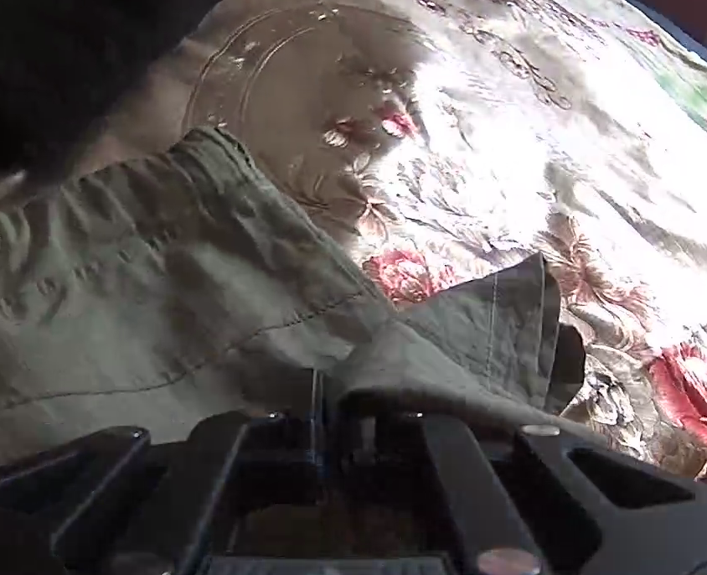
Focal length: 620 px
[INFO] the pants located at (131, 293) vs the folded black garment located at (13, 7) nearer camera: The pants.
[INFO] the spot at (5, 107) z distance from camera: 0.249 m.
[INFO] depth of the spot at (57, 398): 0.179 m.
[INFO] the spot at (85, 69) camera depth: 0.293 m.
